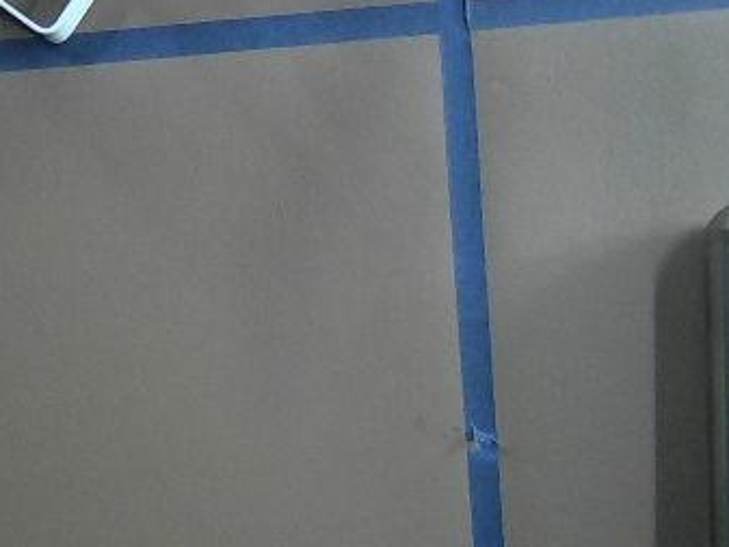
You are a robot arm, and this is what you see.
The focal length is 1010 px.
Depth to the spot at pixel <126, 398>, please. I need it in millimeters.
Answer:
~316 mm
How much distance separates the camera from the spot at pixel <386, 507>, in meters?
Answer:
~0.32 m
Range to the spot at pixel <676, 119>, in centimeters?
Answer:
~33 cm
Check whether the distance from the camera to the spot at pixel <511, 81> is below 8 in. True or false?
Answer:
false
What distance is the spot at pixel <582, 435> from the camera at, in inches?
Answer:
~13 in
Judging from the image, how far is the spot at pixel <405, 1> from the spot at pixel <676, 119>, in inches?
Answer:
~4 in
